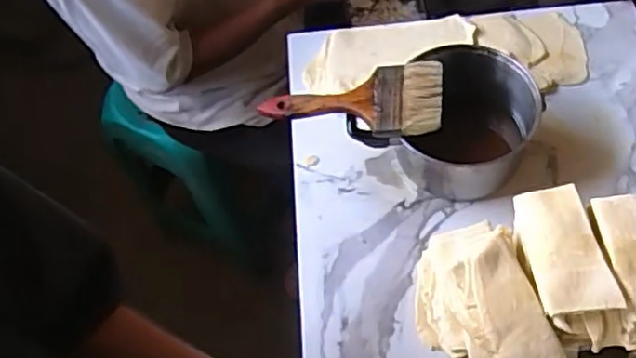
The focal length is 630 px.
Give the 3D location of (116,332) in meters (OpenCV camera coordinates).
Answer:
(-0.143, 0.112, 0.482)

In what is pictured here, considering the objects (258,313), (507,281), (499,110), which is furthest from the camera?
(258,313)

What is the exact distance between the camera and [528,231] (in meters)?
0.602

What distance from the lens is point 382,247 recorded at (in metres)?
0.711

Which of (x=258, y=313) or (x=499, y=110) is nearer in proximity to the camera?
(x=499, y=110)

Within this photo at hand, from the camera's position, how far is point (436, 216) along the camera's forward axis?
72.4 centimetres

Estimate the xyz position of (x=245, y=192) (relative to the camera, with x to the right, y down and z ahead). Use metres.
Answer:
(-0.136, 0.029, 1.283)

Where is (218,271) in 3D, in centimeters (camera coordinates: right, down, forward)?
(-22.3, 21.8, 151.9)

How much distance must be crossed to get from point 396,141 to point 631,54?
37.8 cm

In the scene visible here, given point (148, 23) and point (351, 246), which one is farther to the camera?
point (148, 23)

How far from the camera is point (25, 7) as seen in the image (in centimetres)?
193.4

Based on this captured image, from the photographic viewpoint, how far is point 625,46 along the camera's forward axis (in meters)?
0.824

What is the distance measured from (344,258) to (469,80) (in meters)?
0.265

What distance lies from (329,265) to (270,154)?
1.582 ft

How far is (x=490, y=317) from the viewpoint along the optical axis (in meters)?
0.560

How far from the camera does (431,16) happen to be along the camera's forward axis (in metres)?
0.899

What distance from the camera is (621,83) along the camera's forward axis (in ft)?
2.572

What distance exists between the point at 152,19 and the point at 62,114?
49.30 inches

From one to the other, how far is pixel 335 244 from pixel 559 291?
266 mm

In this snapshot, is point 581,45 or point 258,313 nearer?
point 581,45

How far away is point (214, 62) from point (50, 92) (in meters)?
1.153

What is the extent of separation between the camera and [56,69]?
199.5 cm

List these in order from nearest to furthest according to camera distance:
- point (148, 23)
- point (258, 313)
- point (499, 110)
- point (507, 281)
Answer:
point (507, 281), point (499, 110), point (148, 23), point (258, 313)
